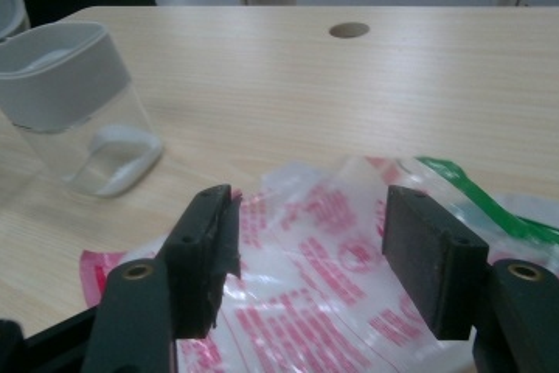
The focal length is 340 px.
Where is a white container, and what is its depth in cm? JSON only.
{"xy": [52, 75], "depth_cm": 19.2}
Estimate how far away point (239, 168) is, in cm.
26.3
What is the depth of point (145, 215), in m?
0.242
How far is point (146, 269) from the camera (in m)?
0.067
